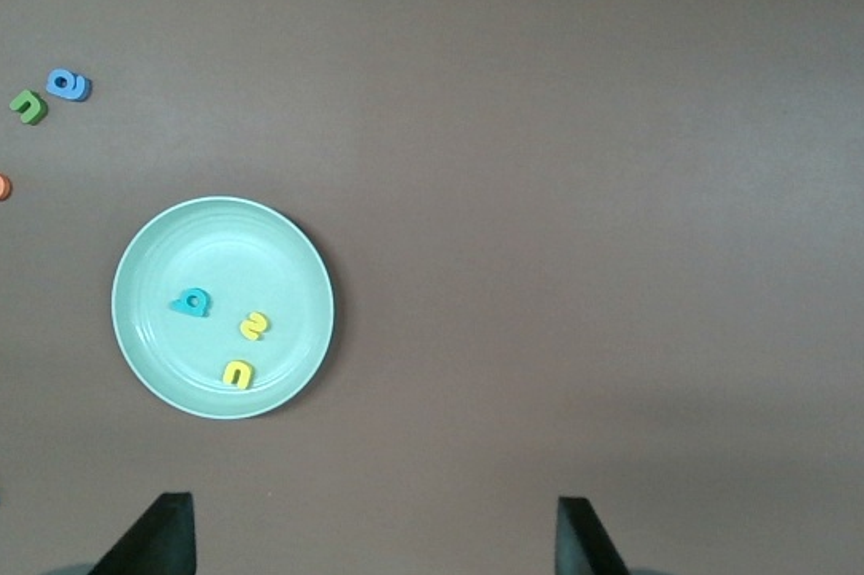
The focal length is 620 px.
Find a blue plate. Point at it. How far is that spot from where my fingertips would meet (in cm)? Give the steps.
Where the fingertips would meet: at (381, 510), depth ≈ 16.4 cm
Blue plate: at (228, 247), depth ≈ 55.9 cm
Ahead = object depth - fingertip depth = 55.9 - 16.4 = 39.5 cm
Right of the fingertips ≈ -16.4 cm
Down from the fingertips ≈ -9.5 cm
Total distance = sqrt(ahead^2 + right^2 + down^2) = sqrt(39.5^2 + (-16.4)^2 + (-9.5)^2) = 43.8 cm
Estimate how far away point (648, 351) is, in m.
0.561
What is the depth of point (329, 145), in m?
0.553
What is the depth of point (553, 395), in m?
0.567
